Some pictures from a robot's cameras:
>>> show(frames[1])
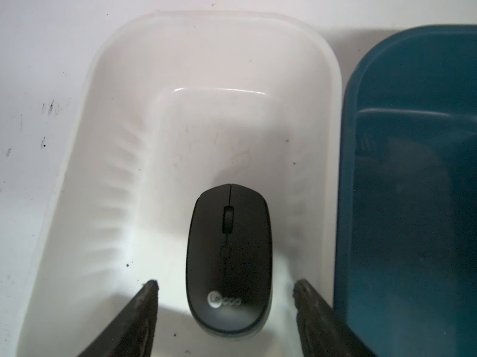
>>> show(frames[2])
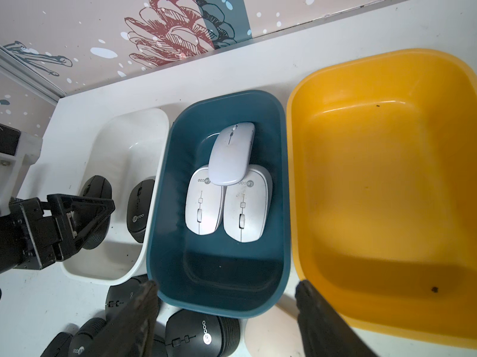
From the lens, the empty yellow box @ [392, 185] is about 24.0 centimeters away.
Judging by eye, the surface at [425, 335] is 14.9 centimeters from the camera.
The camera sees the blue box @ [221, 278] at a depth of 26.0 centimeters.
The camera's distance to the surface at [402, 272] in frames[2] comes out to 21.2 centimeters.
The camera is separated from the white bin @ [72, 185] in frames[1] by 12.1 centimeters.
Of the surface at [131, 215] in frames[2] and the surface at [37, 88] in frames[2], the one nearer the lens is the surface at [131, 215] in frames[2].
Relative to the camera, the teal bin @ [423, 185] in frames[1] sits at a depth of 16.3 centimeters.
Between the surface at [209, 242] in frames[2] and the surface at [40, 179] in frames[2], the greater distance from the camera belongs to the surface at [40, 179] in frames[2].
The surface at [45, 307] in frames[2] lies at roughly 33.7 centimeters from the camera.
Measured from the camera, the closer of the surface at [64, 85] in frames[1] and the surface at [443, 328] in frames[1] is the surface at [443, 328] in frames[1].
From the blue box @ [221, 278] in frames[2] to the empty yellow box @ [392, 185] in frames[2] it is 22.9 centimeters.
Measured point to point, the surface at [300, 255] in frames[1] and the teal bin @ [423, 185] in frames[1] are 11.5 centimeters apart.
